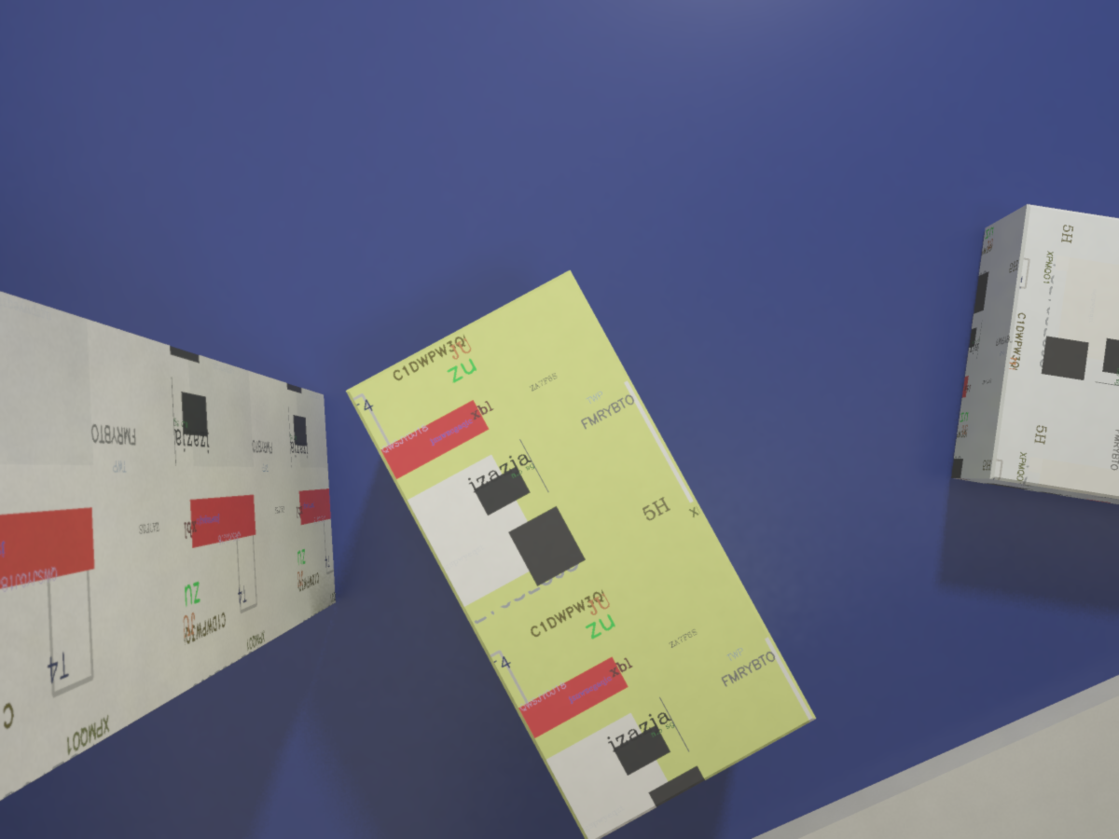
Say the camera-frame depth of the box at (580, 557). 23.9 cm
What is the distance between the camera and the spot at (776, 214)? 32.2 cm
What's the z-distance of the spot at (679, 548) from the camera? 23.9 cm
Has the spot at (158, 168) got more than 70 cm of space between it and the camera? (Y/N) N
